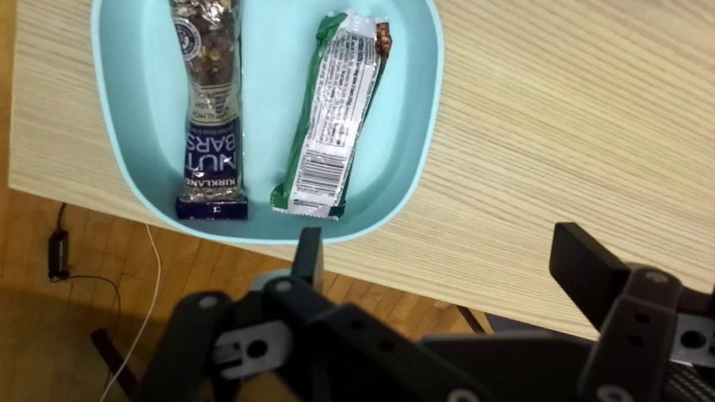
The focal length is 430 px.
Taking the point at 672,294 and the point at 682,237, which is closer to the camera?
the point at 672,294

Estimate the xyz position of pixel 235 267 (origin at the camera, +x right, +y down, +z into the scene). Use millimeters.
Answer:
(-366, 198, 1277)

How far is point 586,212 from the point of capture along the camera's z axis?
34.0 cm

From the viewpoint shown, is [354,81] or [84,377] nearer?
[354,81]

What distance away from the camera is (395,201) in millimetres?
292

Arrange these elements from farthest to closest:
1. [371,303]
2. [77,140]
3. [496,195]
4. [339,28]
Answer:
1. [371,303]
2. [496,195]
3. [77,140]
4. [339,28]

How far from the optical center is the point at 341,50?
0.240 m

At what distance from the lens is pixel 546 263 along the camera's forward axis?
366 millimetres

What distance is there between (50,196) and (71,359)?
4.827ft

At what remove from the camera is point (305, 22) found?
0.245 m

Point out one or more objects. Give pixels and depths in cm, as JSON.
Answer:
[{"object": "green-wrapped bar", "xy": [333, 123], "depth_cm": 26.5}, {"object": "nut bar", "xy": [211, 99], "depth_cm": 24.2}, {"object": "turquoise tray", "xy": [275, 76], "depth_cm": 26.0}]

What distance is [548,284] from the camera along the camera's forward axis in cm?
38.0

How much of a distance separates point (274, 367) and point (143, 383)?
0.130ft

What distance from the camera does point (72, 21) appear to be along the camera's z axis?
23.7 cm

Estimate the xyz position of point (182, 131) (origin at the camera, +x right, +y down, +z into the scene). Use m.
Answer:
(-0.112, -0.044, 0.272)

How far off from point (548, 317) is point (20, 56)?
44.9 cm

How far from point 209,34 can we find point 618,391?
0.225 m

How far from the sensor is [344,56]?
0.241 m
